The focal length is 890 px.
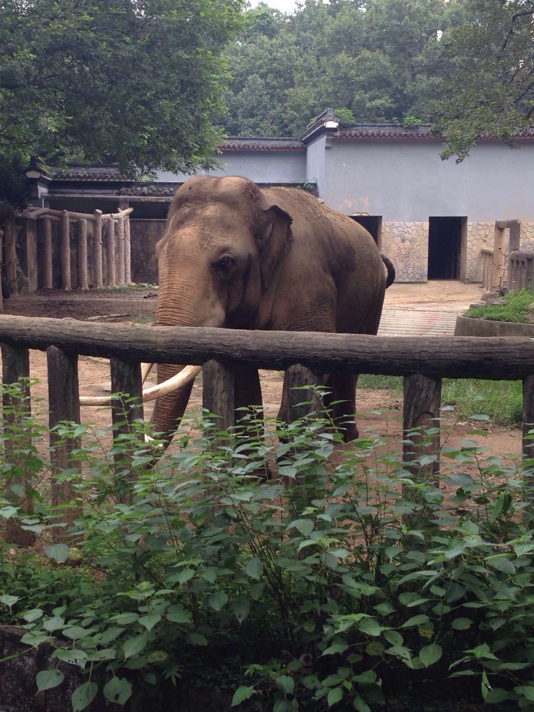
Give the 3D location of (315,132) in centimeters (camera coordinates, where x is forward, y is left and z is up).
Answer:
(2608, -144, 657)

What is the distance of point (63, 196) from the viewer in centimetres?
2355

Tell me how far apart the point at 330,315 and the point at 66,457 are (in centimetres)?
263

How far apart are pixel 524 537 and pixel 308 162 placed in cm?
2666

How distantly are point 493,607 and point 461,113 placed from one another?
11.6 metres

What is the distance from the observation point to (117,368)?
3312mm

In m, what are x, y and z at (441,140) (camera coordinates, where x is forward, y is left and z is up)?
(25.42, -4.99, 6.17)

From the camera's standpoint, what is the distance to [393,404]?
771 centimetres

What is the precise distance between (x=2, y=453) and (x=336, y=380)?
3.54 meters

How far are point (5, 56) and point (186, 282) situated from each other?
8954 millimetres

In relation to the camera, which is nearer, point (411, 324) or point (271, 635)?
point (271, 635)

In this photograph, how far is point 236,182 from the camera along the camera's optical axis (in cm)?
536

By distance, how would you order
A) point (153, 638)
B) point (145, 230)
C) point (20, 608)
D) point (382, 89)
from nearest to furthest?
point (153, 638), point (20, 608), point (145, 230), point (382, 89)

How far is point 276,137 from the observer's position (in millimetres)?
28609

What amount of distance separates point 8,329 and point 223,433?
1348mm

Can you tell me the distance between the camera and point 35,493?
3078 millimetres

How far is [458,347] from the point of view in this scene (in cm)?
285

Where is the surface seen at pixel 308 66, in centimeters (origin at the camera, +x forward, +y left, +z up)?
(3816, -177, 1247)

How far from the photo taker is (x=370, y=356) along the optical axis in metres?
2.93

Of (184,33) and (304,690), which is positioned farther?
(184,33)

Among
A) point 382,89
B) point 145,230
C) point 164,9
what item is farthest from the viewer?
point 382,89

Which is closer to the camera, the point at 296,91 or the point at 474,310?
the point at 474,310

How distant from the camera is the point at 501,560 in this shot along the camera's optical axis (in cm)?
232
